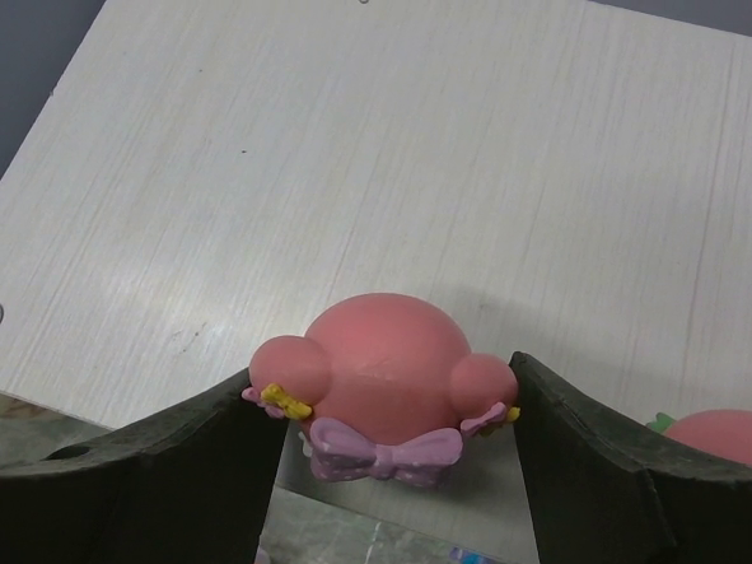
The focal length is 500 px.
Compute the lateral displacement of the pink toy near (751, 438) from the center of the fingertips.
[a] right: 72 millimetres
[b] left: 72 millimetres
[a]
Can you tell how far the pink hooded figurine near (386, 387) is from the camera?
[a] 100 millimetres
[b] 202 millimetres
[a]
